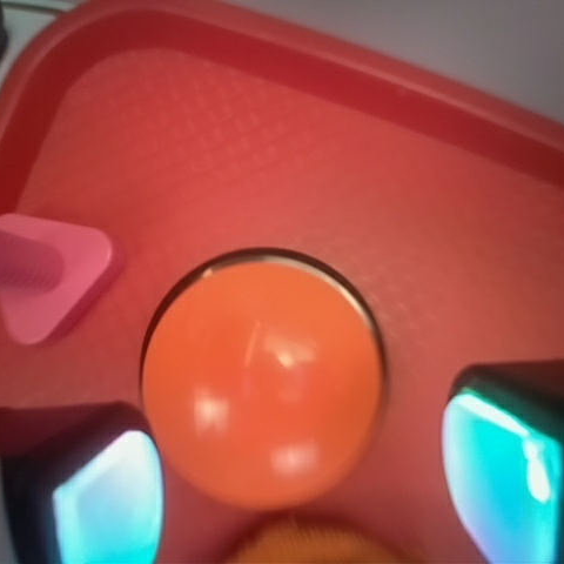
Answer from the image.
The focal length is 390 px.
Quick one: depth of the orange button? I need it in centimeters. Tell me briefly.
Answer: Seen from the camera, the orange button lies at a depth of 11.1 centimeters.
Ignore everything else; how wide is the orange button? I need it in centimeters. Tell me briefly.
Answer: Width-wise, the orange button comes in at 7.0 centimeters.
